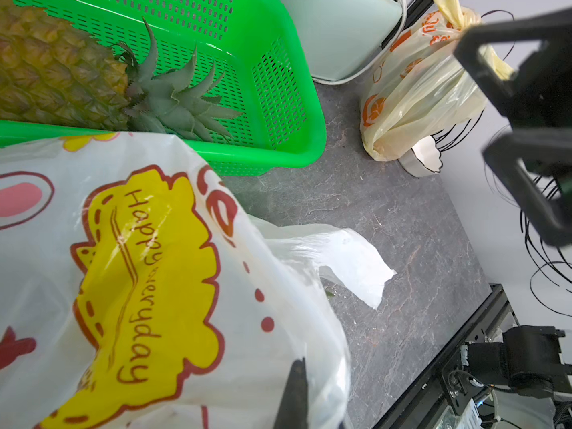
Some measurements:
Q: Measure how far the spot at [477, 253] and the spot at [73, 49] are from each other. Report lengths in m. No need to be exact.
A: 0.86 metres
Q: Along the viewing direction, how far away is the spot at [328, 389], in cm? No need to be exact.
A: 7 centimetres
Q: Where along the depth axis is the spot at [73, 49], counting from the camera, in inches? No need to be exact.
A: 8 inches
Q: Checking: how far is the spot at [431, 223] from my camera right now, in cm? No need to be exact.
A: 58 centimetres
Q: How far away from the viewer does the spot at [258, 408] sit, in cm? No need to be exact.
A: 11 centimetres
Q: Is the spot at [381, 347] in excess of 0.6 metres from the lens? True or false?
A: false
